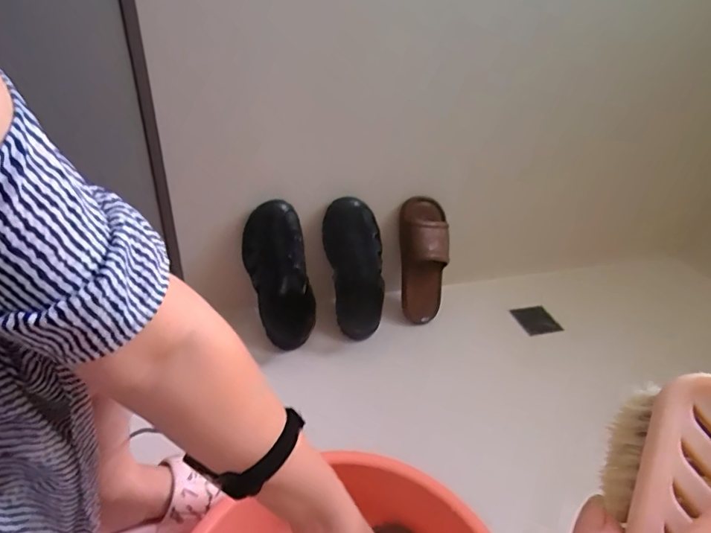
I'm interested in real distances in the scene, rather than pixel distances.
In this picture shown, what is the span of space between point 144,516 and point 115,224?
51.1 centimetres

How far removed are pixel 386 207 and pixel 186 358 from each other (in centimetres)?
75.1

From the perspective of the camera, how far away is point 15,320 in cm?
24.8

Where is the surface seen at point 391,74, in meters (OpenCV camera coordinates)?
(0.034, -0.176, 0.427)

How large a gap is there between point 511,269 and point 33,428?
1201 mm

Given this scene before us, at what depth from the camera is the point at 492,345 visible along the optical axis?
1084 mm

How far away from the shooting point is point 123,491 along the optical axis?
1.910 feet

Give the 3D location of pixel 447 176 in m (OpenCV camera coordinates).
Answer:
(0.212, -0.210, 1.077)

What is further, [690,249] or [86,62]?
[690,249]

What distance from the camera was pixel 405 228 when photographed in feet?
3.362

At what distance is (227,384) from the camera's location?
1.116ft

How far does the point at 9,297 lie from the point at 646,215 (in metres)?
1.137

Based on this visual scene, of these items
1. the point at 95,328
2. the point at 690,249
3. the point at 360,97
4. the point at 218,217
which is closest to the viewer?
the point at 95,328

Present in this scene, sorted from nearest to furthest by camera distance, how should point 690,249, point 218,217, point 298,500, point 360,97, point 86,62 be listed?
point 298,500
point 360,97
point 86,62
point 218,217
point 690,249

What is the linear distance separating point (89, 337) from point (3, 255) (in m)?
0.066

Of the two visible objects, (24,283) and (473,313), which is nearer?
(24,283)

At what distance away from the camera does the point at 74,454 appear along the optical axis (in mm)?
356

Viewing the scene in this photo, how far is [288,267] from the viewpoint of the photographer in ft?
2.856

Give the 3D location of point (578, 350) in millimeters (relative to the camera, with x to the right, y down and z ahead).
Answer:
(484, 182, 1012)

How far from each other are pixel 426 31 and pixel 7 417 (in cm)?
38.9

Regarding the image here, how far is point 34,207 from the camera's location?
231 mm

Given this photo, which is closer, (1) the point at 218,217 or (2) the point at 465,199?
(1) the point at 218,217

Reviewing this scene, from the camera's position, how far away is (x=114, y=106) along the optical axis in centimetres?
69.7
